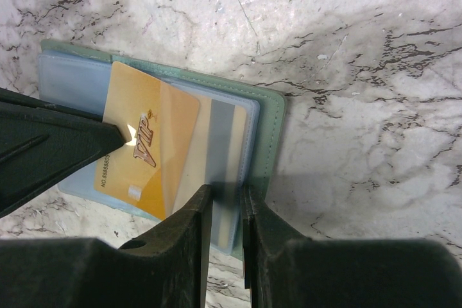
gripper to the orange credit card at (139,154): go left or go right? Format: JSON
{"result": "left"}
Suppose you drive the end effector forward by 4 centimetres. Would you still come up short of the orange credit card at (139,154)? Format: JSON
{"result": false}
